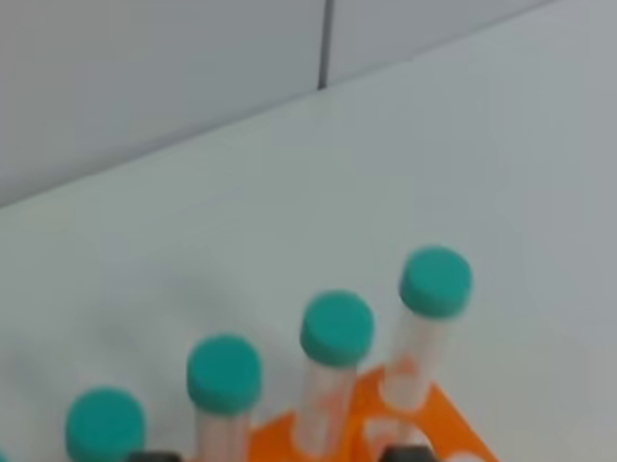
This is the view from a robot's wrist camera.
How far away does point (337, 131) sit from the point where this was shot? No need to be exact.
Maybe 0.52 m.
Roughly how far is point (394, 25) from point (124, 422) in the actual scene? No need to be exact.
It comes to 0.33 m.
distance camera point (387, 55)
No need to be exact.
Looks like 0.56 m.
How much distance separates the camera from point (344, 158)? No need to be exact.
Close to 0.51 m.
Where along the depth axis is point (394, 25), counting from the camera? No need to be exact.
Its depth is about 0.55 m.
camera to point (124, 422) distance pls
No need to be exact.
It's roughly 0.27 m from the lens.
Has point (428, 225) got more than 0.2 m of space between it and the camera? Yes or no?
Yes.
Point (208, 135) — depth? No need to be exact.
Maybe 0.51 m.
